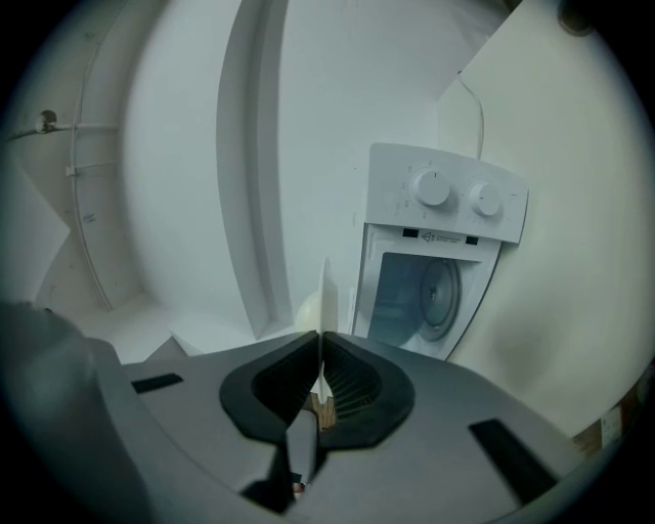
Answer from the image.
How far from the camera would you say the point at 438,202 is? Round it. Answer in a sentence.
Measured from the camera, the point at 438,202 is 0.14 metres away.
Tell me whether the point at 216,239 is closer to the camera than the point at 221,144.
No.
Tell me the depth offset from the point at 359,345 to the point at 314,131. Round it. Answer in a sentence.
Relative to the camera, the point at 314,131 is deeper than the point at 359,345 by 0.37 metres.
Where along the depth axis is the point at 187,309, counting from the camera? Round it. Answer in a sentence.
From the lens, the point at 187,309 is about 0.83 metres away.
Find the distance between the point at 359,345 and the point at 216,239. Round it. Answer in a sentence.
The actual distance between the point at 359,345 and the point at 216,239 is close to 0.64 metres.
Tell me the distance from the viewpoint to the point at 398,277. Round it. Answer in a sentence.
The z-distance from the camera to the point at 398,277 is 0.51 metres.
